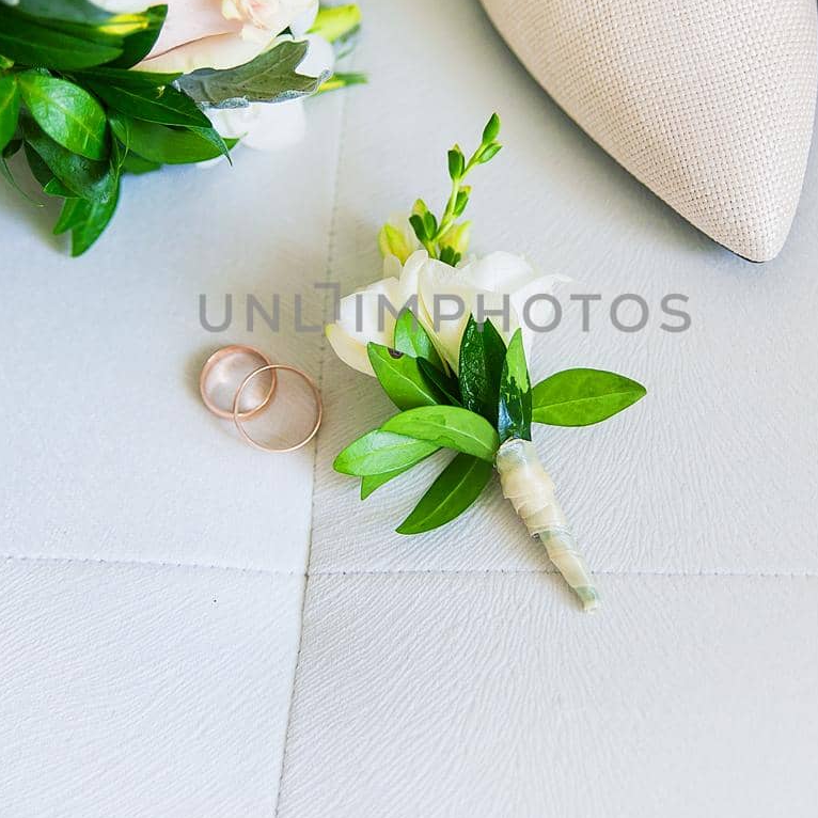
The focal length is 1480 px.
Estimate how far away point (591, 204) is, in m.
0.40
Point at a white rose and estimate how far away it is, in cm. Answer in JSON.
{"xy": [441, 302], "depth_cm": 34.4}
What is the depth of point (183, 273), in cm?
39.0
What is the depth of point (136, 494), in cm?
36.2
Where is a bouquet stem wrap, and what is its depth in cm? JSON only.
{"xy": [544, 516], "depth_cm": 34.0}
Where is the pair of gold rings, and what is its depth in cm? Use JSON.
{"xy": [250, 391], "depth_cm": 37.5}
